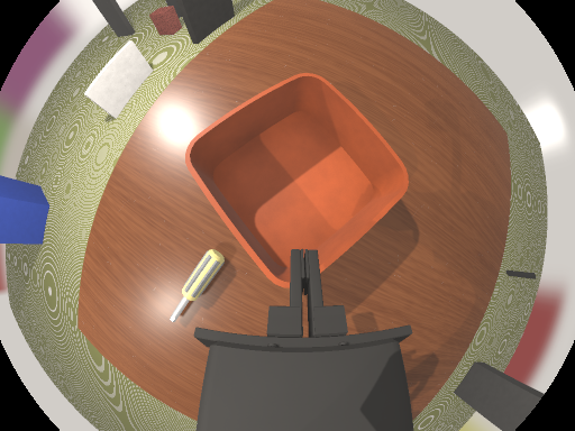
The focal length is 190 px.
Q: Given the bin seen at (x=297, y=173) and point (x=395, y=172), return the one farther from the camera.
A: the bin seen at (x=297, y=173)
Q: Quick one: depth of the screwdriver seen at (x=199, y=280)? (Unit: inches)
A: around 8.4 inches
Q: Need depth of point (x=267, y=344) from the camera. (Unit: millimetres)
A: around 77 millimetres
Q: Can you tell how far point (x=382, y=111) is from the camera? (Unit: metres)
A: around 0.273 metres
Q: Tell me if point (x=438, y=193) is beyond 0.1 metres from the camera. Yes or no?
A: yes
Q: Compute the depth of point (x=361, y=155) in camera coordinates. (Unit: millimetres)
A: around 233 millimetres
